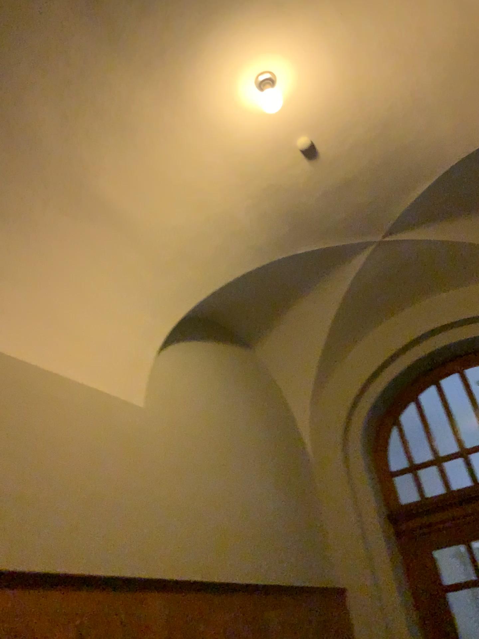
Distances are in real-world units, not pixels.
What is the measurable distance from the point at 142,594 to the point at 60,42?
3.02 m

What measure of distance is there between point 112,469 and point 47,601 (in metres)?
0.86

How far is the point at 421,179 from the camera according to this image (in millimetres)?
4035

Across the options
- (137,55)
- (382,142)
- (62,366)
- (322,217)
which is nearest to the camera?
(137,55)

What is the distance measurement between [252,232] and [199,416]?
1541mm

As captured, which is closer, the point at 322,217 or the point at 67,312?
the point at 67,312

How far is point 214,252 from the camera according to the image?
4.19 metres

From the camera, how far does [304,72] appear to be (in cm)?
327

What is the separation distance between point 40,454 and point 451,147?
328 cm

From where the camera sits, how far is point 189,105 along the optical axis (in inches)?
131

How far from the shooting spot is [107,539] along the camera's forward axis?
2.96 meters

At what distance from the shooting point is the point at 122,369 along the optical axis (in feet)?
12.0

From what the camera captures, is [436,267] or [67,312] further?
[436,267]

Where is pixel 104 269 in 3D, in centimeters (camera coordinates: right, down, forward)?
(-89, -29, 358)

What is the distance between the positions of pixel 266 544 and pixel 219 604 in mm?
909

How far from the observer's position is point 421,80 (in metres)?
3.22

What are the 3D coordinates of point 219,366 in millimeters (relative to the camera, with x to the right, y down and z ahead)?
(-175, 502, 4984)

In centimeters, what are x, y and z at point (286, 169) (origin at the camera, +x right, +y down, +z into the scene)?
(35, -104, 390)

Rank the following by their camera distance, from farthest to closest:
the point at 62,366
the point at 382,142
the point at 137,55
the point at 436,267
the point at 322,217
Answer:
the point at 436,267 > the point at 322,217 > the point at 382,142 > the point at 62,366 > the point at 137,55

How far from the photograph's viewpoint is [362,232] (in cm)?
457

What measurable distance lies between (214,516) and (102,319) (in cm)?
166

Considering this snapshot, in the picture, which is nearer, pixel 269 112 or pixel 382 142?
pixel 269 112

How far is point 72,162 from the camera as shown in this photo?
3188 mm
